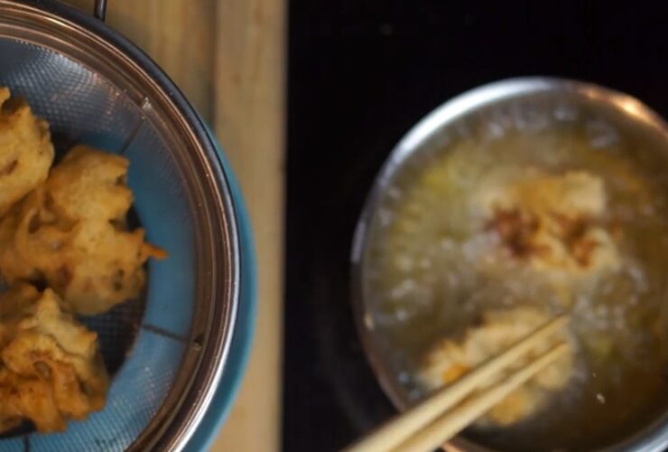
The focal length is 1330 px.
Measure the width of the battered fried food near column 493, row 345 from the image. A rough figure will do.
6 cm.

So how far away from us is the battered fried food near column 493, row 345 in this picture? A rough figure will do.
56 cm.

